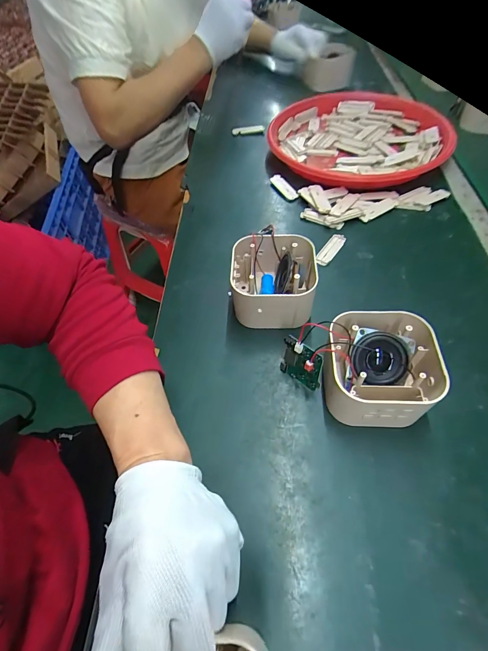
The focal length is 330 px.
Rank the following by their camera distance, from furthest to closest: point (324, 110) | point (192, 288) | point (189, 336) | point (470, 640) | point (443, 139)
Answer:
point (324, 110)
point (443, 139)
point (192, 288)
point (189, 336)
point (470, 640)

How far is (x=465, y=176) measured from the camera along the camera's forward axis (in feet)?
1.673

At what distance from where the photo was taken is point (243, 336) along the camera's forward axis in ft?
1.212

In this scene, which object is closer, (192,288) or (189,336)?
(189,336)

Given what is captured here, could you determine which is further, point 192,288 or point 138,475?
point 192,288

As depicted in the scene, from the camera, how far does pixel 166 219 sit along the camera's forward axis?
915 mm

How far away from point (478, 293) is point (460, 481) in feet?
0.721

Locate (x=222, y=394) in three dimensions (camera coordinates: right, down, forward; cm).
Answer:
(-2.1, 6.8, 32.5)

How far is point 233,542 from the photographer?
0.693 ft

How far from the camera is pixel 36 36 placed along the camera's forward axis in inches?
25.02

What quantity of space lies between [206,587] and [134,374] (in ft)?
0.526

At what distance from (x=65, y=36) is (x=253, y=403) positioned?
2.246ft

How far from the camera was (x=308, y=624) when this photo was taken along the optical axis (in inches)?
8.78

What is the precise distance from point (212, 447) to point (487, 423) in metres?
0.242

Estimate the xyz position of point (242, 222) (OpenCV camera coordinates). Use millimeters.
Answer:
(-2, -149, 478)

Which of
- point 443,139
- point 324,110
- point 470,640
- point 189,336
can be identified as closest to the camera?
point 470,640

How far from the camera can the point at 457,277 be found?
39.3 centimetres

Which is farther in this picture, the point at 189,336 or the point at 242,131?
the point at 242,131

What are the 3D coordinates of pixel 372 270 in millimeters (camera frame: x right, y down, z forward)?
(160, -68, 408)

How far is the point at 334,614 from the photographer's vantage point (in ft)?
0.737

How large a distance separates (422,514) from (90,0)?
81.9cm

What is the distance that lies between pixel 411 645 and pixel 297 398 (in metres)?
0.181

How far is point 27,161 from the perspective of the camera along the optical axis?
121.1cm
